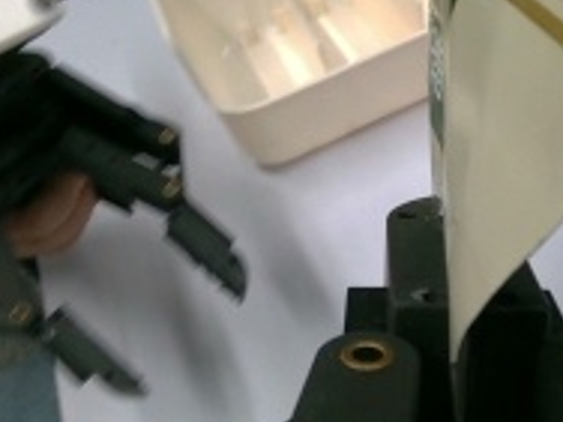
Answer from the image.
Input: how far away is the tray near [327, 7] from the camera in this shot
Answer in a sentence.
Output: Relative to the camera, the tray near [327, 7] sits at a depth of 44 centimetres.
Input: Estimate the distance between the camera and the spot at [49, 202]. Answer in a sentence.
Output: From the look of it, the spot at [49, 202] is 29 centimetres from the camera.
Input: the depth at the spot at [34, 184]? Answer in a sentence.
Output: From the look of it, the spot at [34, 184] is 27 centimetres from the camera.
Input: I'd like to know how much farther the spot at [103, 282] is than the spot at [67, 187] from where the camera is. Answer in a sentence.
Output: With the spot at [67, 187] set to zero depth, the spot at [103, 282] sits at 5 centimetres.
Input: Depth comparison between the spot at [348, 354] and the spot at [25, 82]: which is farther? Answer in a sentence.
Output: In this photo, of the spot at [348, 354] and the spot at [25, 82], the more distant one is the spot at [25, 82].
